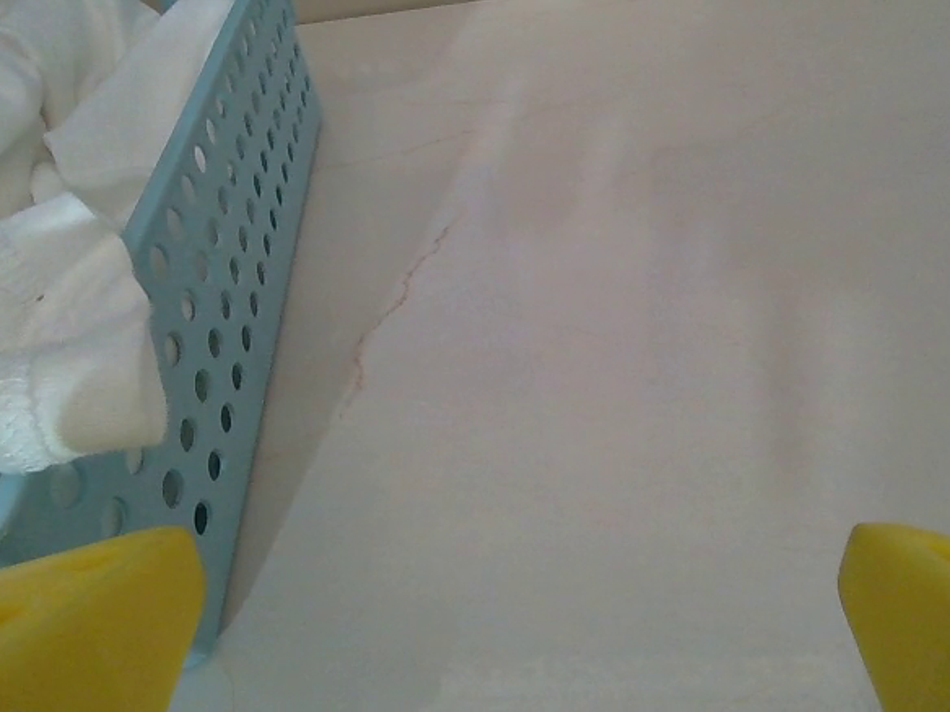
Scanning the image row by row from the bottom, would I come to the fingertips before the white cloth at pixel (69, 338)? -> yep
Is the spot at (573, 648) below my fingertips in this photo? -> yep
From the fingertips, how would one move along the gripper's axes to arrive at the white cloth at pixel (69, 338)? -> left by 7.5 cm, up by 2.3 cm, forward by 2.5 cm
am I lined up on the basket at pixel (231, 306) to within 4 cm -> nope
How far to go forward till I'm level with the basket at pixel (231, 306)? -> about 10.5 cm
